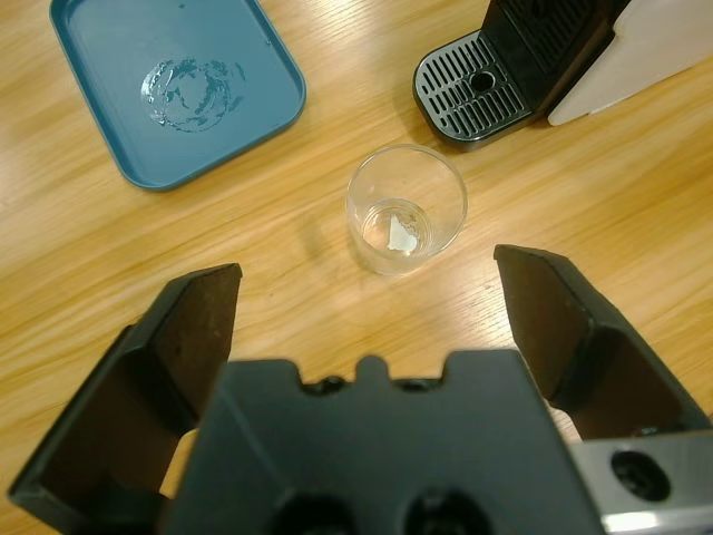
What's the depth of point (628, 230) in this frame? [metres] I'd say 0.277 metres.
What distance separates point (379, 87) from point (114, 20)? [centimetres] Straight line: 25.2 centimetres.
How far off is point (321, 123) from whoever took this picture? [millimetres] It's roughly 286 millimetres from the lens.
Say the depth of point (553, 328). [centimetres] It's roughly 8.5 centimetres from the lens.
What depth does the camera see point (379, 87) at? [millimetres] About 289 millimetres.
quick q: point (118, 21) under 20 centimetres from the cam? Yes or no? No
